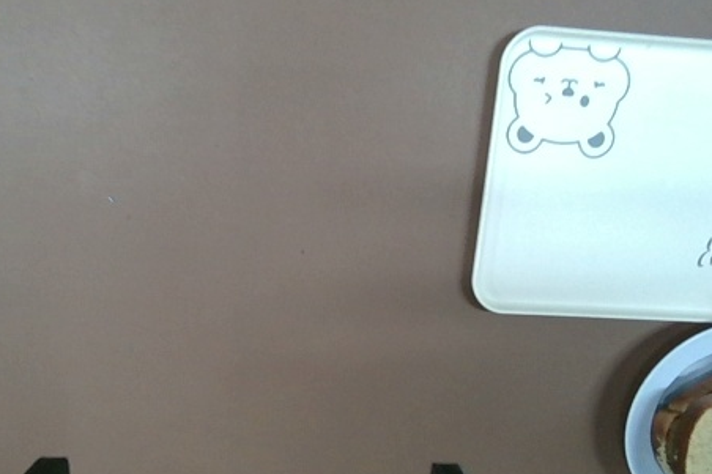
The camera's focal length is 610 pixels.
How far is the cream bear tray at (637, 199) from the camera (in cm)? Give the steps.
Actual size ≈ 27.0 cm
Edges: (629, 316), (643, 35)
Apparent size = √((643 - 629)² + (316 - 35)²) = 281 px
Distance from the camera = focal length × actual size / apparent size = 610 × 27.0 / 281 = 58.6 cm
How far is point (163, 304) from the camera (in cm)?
58.8
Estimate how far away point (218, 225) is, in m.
0.574
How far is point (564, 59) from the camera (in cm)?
55.5
